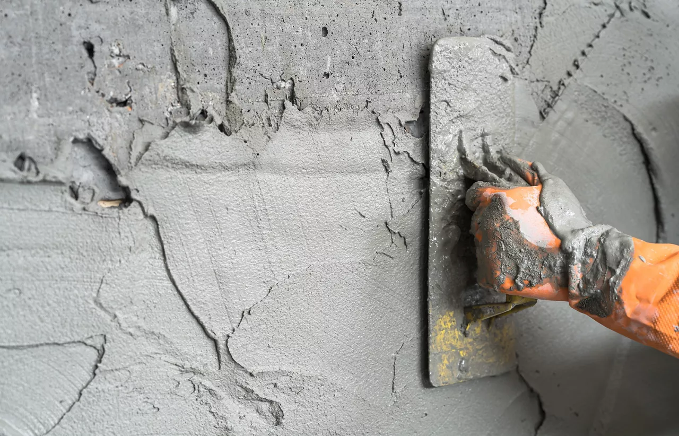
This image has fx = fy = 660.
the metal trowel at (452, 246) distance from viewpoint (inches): 22
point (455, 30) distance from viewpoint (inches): 22
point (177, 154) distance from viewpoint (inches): 19
